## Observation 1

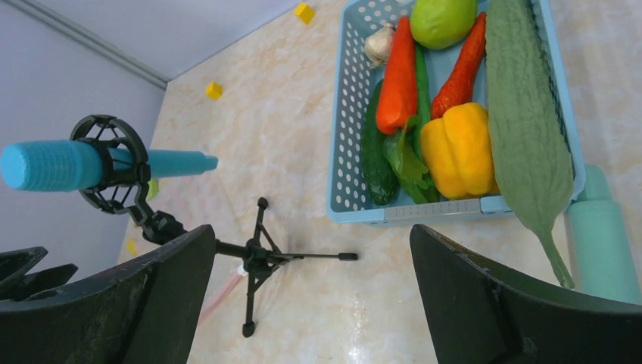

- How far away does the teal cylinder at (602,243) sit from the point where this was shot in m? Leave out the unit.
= 0.238
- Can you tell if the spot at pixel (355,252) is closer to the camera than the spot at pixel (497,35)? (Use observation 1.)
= no
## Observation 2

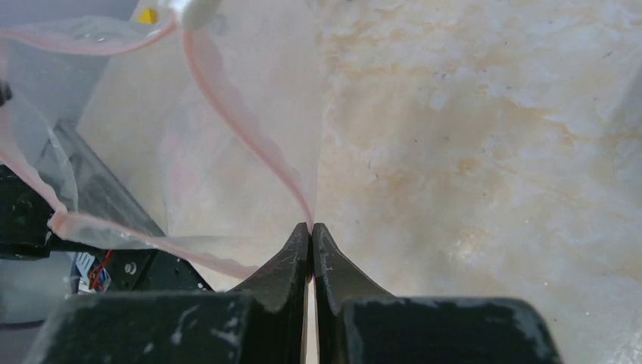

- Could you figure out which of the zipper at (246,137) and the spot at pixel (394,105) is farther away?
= zipper at (246,137)
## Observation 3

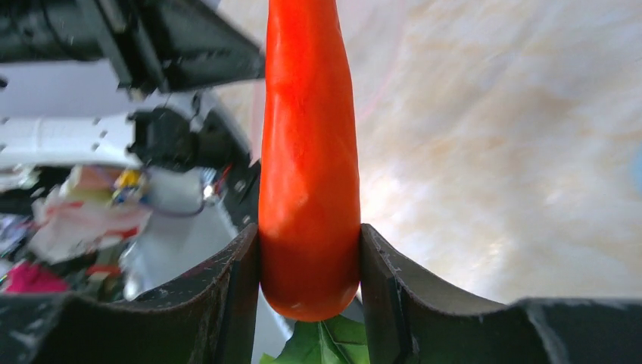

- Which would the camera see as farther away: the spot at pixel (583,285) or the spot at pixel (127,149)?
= spot at pixel (127,149)
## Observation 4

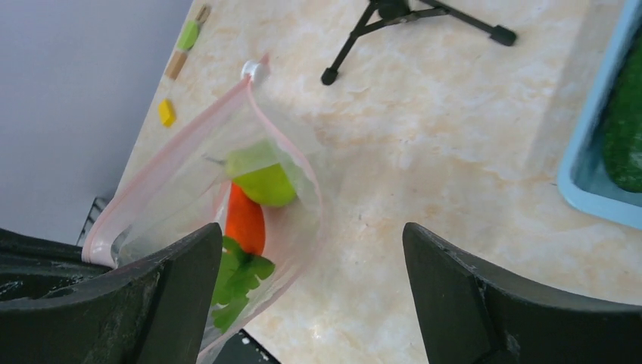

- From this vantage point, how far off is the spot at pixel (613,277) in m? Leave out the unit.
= 0.221
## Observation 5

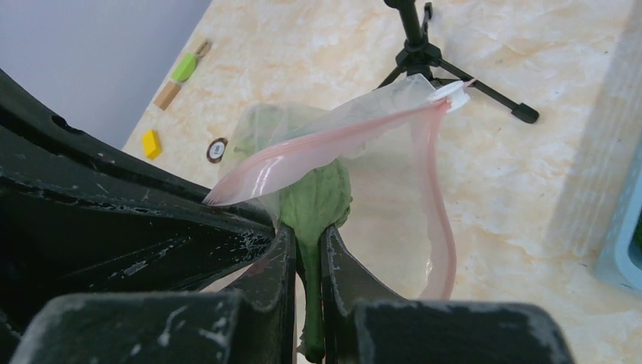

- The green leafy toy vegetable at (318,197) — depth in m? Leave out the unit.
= 0.133
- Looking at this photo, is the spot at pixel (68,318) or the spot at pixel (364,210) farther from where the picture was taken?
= spot at pixel (364,210)
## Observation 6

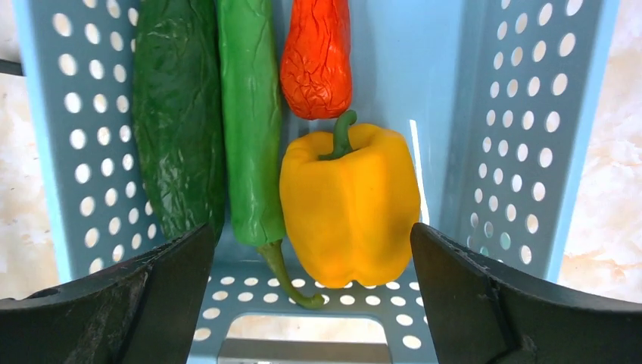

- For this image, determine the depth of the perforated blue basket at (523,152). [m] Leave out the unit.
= 0.152
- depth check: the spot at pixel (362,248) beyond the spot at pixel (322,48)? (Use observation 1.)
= no
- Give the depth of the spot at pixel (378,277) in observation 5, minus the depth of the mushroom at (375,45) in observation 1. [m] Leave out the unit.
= -0.102
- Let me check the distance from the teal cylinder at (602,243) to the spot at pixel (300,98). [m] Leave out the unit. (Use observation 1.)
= 0.438
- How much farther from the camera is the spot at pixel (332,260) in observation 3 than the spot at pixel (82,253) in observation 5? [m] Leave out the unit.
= 0.027
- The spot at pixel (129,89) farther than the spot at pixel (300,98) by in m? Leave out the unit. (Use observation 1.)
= 0.354
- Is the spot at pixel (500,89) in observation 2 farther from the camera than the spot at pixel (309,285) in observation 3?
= yes
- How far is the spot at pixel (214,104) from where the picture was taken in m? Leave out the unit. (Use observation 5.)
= 0.520
